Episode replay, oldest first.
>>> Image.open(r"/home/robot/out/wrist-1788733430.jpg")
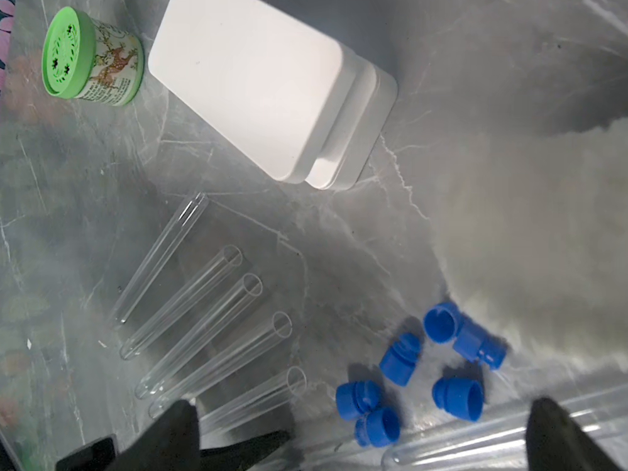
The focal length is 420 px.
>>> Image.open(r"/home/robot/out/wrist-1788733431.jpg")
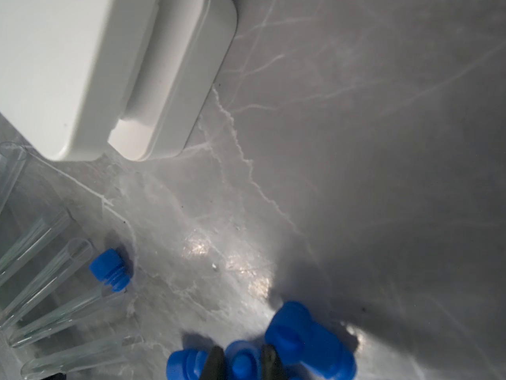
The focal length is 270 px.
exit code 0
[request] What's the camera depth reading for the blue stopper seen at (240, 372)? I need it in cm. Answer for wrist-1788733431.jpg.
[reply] 8.2
